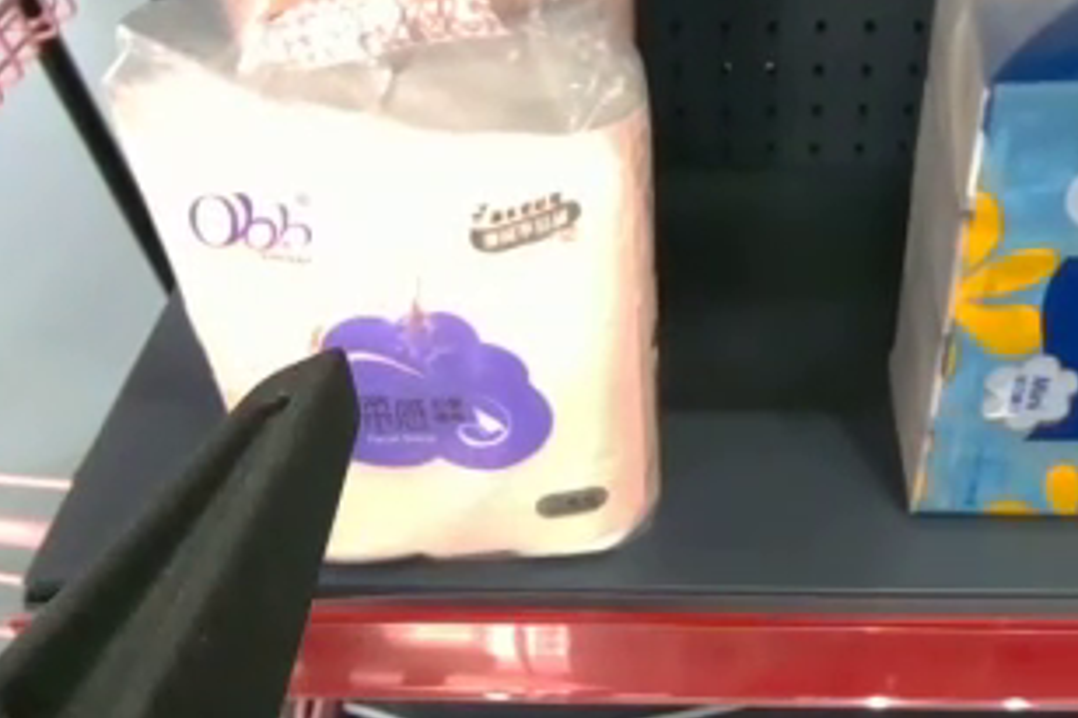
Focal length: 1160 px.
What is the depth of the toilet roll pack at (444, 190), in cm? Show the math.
Actual size ≈ 14.9 cm
Edge pixels: (154, 218), (645, 172)
Size in pixels = sqrt((645 - 154)^2 + (218 - 172)^2) = 493 px
Depth = focal length * actual size / size in pixels = 1160 * 14.9 / 493 = 35.1 cm
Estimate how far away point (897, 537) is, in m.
0.445
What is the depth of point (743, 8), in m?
0.545
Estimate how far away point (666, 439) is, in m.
0.479
